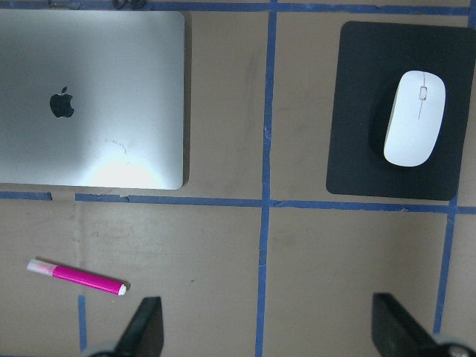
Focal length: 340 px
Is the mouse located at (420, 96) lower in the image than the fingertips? No.
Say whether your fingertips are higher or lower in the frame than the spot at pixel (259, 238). The fingertips are lower in the frame.
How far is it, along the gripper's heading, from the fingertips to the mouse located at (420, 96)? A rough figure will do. Estimated 25 centimeters.
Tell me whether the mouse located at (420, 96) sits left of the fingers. no
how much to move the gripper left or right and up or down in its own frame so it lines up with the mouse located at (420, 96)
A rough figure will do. Go 20 centimeters to the right and 13 centimeters up.
